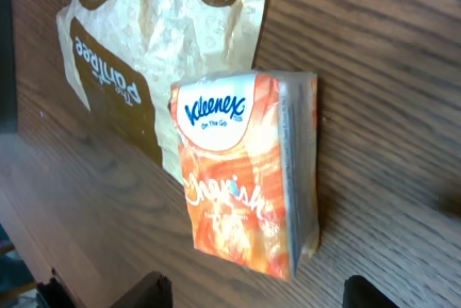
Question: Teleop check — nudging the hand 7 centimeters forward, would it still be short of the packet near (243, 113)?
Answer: no

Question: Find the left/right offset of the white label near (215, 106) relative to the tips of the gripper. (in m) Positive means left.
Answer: 0.017

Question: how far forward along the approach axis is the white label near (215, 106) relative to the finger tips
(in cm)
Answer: 4.6

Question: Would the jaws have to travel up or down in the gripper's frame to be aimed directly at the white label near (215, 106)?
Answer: up

